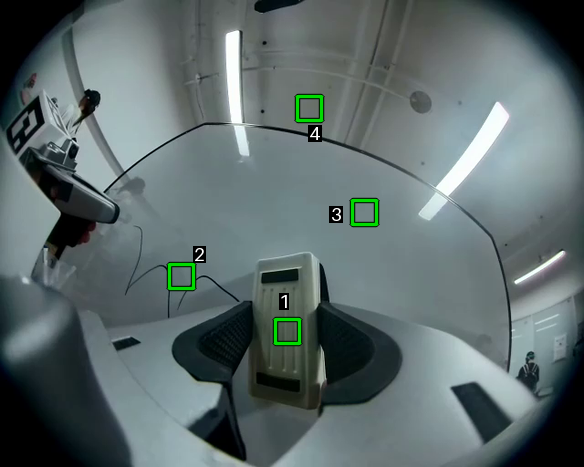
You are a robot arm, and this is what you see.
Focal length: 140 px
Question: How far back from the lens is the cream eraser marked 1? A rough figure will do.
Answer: 3 inches

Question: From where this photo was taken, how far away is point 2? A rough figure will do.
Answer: 6 inches

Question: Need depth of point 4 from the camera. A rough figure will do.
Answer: 63 inches

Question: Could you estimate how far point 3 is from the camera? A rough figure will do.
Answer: 8 inches

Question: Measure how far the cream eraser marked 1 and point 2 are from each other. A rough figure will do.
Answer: 6 inches

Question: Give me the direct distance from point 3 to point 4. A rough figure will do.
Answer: 89 inches

